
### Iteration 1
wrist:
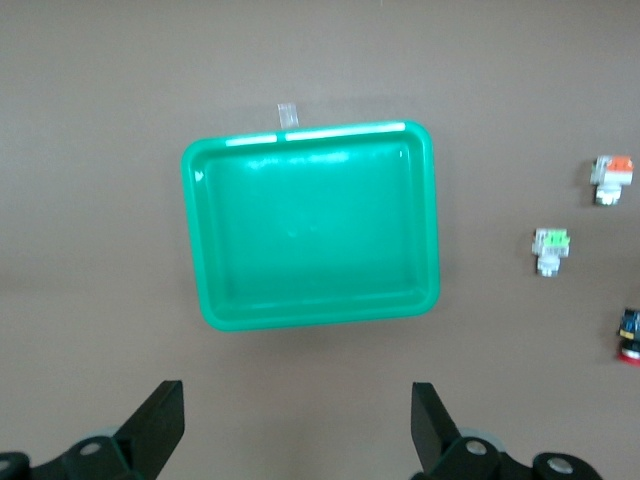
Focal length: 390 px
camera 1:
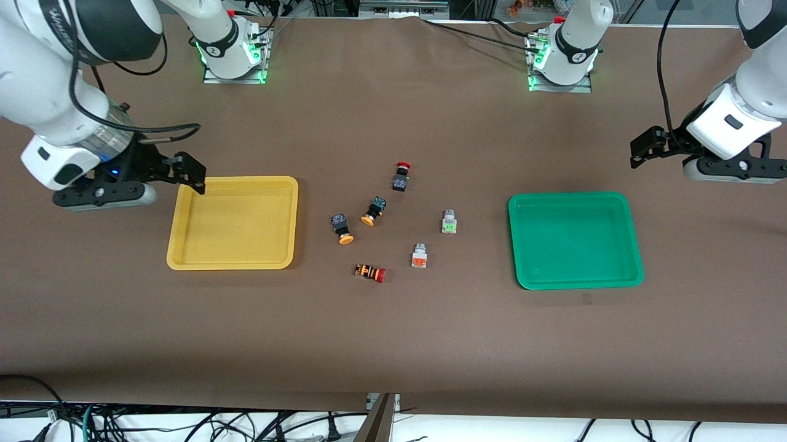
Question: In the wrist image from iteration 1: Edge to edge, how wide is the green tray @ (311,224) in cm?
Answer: 33.0 cm


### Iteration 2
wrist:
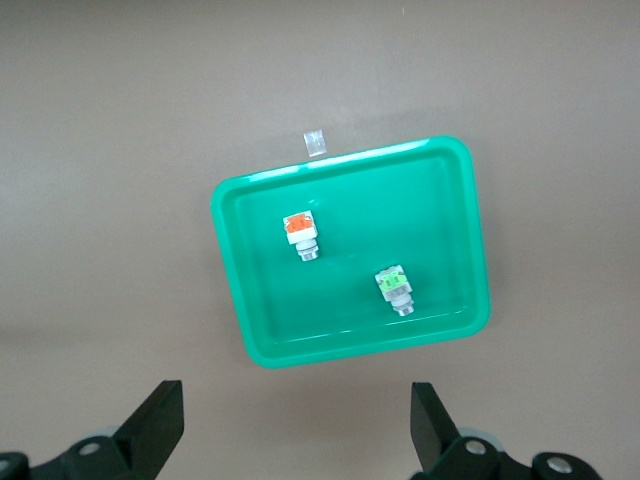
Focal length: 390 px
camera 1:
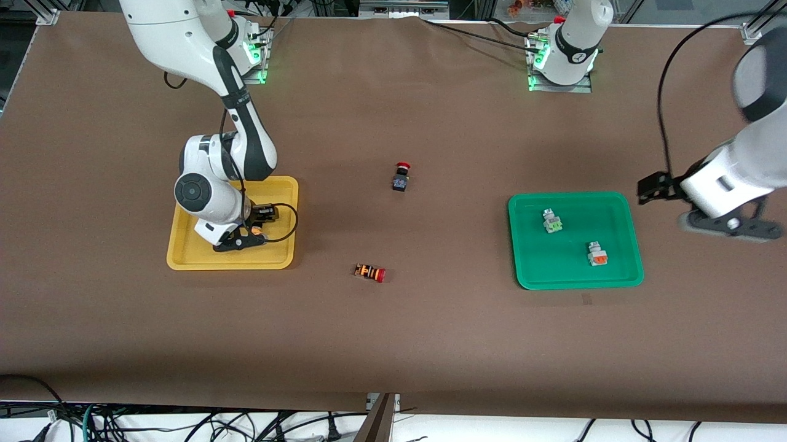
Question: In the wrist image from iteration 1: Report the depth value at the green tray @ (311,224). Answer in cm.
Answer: 54.6 cm

